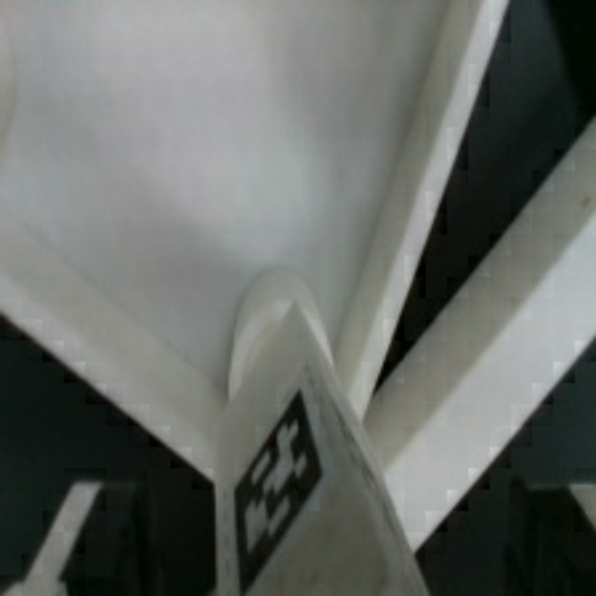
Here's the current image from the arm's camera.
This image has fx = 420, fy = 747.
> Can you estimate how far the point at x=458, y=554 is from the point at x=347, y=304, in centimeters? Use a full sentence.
As the crow flies, the point at x=347, y=304 to the point at x=458, y=554 is 8.3 cm.
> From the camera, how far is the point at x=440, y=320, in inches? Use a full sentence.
The estimated depth of the point at x=440, y=320 from the camera is 6.3 in.
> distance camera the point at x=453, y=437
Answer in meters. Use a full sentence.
From the viewpoint of this photo, the point at x=453, y=437 is 0.137 m away.
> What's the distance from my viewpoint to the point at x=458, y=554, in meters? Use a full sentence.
The camera is separated from the point at x=458, y=554 by 0.181 m.
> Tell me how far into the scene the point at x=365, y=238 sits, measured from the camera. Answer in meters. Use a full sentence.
From the lens, the point at x=365, y=238 is about 0.153 m away.
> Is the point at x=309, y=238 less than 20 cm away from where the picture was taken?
Yes.
